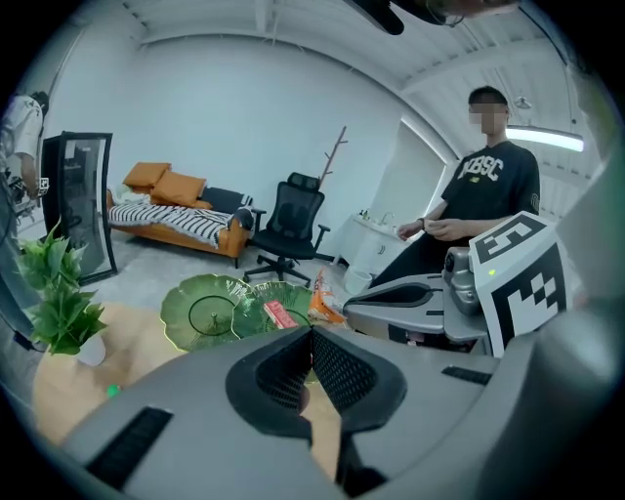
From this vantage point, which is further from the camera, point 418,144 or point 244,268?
point 418,144

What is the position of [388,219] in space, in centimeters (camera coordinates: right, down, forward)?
(121.5, -53.3, 215.0)

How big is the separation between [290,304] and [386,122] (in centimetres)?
258.0

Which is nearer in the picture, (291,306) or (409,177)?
(291,306)

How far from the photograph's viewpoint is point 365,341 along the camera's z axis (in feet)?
0.243

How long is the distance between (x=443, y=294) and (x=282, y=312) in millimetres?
203

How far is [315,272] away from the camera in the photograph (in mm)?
1844

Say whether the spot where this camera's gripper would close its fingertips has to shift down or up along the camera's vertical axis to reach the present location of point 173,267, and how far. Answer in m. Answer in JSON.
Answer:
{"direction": "down", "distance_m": 0.073}

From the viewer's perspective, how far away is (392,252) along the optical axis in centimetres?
190.0

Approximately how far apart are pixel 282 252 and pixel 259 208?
963mm

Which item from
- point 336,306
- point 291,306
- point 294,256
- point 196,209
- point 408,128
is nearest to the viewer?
point 336,306

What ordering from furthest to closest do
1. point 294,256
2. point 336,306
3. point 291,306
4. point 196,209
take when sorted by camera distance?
point 196,209 → point 294,256 → point 291,306 → point 336,306

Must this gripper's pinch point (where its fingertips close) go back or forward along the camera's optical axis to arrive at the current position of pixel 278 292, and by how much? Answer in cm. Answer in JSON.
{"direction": "forward", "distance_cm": 14.1}

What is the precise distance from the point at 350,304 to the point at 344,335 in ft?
0.245

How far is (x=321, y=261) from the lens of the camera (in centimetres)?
221.1

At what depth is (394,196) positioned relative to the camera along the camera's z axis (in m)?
2.070

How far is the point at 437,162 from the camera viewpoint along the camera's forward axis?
79.44 inches

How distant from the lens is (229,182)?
5.022 ft

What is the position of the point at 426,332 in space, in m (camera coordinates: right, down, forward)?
(0.083, 0.058, 0.084)

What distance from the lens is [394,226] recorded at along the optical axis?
7.250ft

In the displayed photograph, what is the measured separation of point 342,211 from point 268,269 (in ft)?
4.173

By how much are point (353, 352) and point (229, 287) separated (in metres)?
0.335

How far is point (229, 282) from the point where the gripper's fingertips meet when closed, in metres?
0.299

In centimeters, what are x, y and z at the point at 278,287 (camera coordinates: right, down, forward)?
(-5.7, 6.2, 25.7)

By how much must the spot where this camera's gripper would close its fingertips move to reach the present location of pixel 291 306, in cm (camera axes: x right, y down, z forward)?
(-4.1, 3.7, 13.2)

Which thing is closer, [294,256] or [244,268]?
[294,256]

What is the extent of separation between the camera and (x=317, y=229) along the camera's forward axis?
201.6 cm
